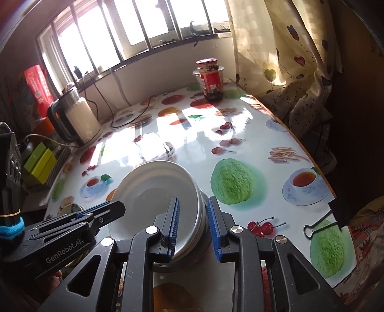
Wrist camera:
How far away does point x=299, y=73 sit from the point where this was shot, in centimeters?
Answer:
The distance between the lens and point x=299, y=73 is 36.7cm.
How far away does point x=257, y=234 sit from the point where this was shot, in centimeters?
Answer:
The distance between the lens and point x=257, y=234 is 16.5cm.
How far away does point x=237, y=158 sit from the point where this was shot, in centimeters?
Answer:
The distance between the lens and point x=237, y=158 is 26.0cm.
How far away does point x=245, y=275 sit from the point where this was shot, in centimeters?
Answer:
The distance between the lens and point x=245, y=275 is 4.4cm.
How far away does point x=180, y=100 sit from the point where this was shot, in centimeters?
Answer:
The distance between the lens and point x=180, y=100 is 50.9cm.
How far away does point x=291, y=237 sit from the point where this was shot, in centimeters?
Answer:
The distance between the lens and point x=291, y=237 is 14.4cm.
